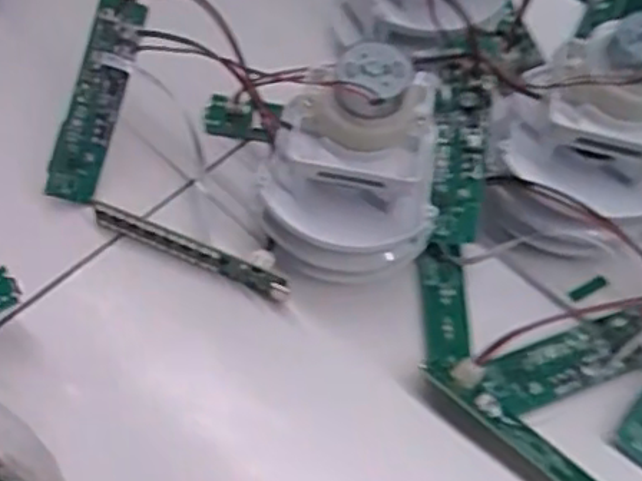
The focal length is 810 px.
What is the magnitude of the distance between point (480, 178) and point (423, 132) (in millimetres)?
45

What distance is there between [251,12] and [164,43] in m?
0.171

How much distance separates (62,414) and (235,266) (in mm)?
91

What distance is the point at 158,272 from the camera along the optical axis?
1.023 ft

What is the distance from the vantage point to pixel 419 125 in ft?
0.928

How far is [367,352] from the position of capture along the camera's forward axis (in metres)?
0.305

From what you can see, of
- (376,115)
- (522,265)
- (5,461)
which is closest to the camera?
(5,461)

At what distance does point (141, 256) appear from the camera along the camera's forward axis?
31.2 cm

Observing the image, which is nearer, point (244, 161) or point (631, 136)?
point (631, 136)

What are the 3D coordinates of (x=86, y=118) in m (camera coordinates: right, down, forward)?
(-0.093, -0.049, 0.312)

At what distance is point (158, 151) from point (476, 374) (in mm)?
157

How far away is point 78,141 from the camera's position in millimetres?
311

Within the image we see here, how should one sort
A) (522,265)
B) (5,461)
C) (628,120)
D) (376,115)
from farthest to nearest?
(522,265) > (628,120) > (376,115) > (5,461)

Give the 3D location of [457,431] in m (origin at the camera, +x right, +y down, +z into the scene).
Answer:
(0.047, 0.067, 0.294)

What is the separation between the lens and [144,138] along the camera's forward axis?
13.29 inches

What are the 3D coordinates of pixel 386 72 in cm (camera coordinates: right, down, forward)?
(2.0, -5.4, 26.6)

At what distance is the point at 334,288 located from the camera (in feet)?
1.009

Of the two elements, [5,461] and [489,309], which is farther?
[489,309]

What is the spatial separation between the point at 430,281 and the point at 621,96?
0.091 m

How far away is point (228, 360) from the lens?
31.3 centimetres

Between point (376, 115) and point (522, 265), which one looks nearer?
point (376, 115)

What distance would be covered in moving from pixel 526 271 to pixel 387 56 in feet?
0.367

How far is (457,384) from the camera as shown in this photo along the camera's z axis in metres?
0.292
